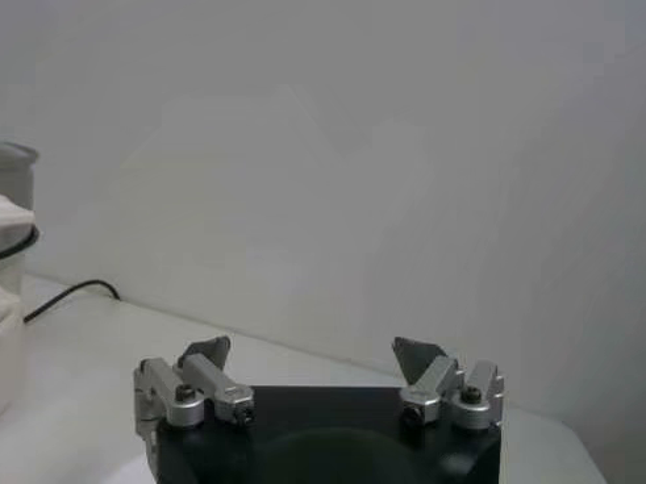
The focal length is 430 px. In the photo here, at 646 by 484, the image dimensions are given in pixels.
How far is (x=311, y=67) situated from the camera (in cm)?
52.2

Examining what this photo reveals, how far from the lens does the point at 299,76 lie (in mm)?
527

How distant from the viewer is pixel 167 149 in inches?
22.81

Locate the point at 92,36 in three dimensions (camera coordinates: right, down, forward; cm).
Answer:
(-32.4, -28.9, 58.1)

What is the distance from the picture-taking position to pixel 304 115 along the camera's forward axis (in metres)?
0.532

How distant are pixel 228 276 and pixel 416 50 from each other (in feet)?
1.201

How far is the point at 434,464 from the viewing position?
0.126m

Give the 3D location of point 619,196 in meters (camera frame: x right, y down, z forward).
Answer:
(0.313, -0.048, 0.477)

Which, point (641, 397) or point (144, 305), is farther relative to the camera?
point (144, 305)

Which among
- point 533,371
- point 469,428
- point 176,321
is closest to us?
point 469,428

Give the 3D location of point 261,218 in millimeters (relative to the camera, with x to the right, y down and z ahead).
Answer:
(-82, -30, 563)

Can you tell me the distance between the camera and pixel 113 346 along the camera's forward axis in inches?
19.40

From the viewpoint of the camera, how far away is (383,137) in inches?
20.32

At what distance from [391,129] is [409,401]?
41.1 centimetres

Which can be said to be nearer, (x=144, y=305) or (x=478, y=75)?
(x=478, y=75)

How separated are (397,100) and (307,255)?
8.55 inches

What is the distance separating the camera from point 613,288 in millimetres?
492

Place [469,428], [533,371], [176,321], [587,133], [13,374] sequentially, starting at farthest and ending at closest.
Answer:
[176,321] → [533,371] → [587,133] → [13,374] → [469,428]

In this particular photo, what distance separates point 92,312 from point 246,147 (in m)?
0.310

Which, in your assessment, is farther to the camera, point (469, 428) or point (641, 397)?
point (641, 397)

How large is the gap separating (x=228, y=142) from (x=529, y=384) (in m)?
0.478

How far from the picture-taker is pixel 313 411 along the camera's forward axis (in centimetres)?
15.0

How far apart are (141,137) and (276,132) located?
0.200 metres
